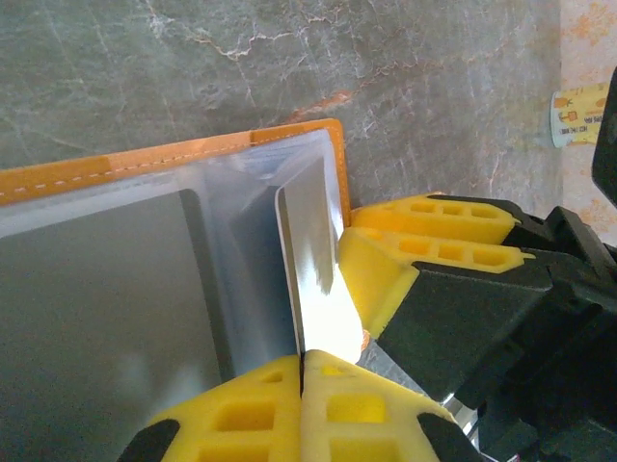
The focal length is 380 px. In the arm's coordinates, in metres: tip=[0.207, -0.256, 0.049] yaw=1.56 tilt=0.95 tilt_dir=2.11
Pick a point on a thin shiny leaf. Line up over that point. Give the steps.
Thin shiny leaf: at (307, 241)
Going straight down, the gripper lands at: (215, 342)
Error right in the image ≈ 0.027 m
Error up in the image ≈ 0.031 m
Image right, in the arm's axes = (cos(yaw), sin(yaw)) = (cos(1.56), sin(1.56)) = (0.011, 1.000)
Image up, in the arm's axes = (-sin(yaw), cos(yaw)) = (-1.000, 0.011)
Move = error right · image right + error up · image up = 0.027 · (0.011, 1.000) + 0.031 · (-1.000, 0.011) = (-0.031, 0.027) m
Goal = tip + move = (0.207, -0.256) + (-0.031, 0.027) = (0.176, -0.229) m
Length of the move = √((-0.031)² + 0.027²) = 0.041 m
Lined up before the move (within 0.02 m)? 0.041 ≥ 0.02, so no
